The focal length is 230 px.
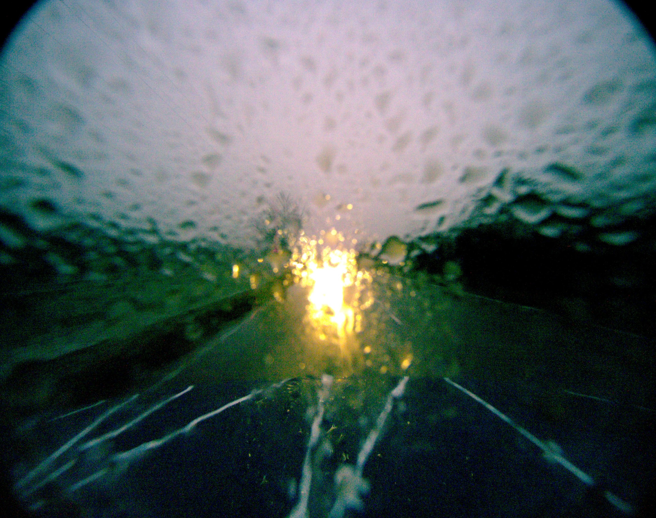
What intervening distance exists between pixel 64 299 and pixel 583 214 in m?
56.0

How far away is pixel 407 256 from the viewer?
29.4 m

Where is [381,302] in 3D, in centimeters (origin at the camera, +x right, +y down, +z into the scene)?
(195, 154, 863)

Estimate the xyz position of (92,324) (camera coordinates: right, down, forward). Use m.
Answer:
(-19.44, 5.13, 18.91)

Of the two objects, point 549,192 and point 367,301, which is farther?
point 549,192

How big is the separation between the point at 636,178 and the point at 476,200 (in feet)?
23.0

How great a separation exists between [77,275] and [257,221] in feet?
265

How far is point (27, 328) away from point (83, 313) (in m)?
6.85

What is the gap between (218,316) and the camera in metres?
6.91

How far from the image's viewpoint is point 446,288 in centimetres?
1164

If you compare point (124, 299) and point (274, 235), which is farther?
point (124, 299)

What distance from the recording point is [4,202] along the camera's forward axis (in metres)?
16.0

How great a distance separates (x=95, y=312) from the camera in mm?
24217

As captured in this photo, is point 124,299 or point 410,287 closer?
point 410,287

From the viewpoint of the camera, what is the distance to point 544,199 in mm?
12837

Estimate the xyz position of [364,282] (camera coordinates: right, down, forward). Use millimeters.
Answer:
(2420, 1448, 15690)

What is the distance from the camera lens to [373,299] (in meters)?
9.09

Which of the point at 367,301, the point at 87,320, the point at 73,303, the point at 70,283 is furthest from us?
the point at 70,283

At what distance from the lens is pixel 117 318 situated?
67.3 feet

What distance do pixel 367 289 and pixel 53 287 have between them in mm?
67616

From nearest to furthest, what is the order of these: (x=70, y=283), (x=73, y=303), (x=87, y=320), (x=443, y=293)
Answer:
(x=443, y=293) → (x=87, y=320) → (x=73, y=303) → (x=70, y=283)

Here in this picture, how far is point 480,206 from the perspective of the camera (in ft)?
55.2

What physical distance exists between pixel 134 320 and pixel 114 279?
61498 mm
